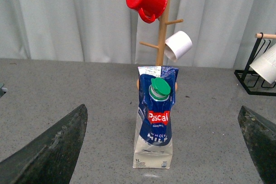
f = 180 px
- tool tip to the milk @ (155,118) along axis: 11.7 centimetres
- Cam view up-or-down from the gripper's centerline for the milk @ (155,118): Down
